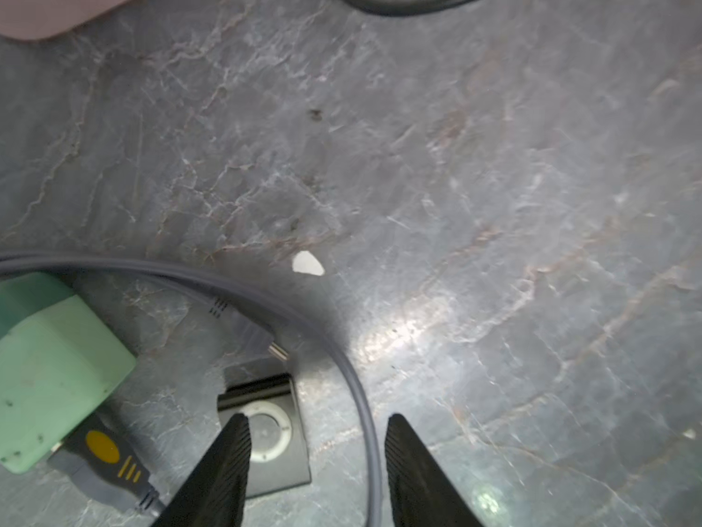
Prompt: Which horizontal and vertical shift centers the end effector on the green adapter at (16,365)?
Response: 0.085 m to the left / 0.021 m up.

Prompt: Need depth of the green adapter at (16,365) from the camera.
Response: 0.089 m.

